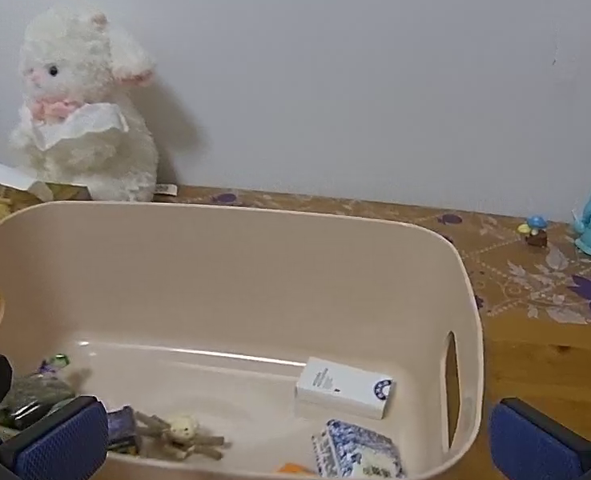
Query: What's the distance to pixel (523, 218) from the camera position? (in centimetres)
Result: 62.4cm
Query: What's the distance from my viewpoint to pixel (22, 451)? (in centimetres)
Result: 8.9cm
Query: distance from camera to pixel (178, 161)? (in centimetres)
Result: 67.7cm
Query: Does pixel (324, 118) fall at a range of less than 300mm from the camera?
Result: no
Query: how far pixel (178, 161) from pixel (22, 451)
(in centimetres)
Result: 60.8cm
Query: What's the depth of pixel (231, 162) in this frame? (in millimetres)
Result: 666mm
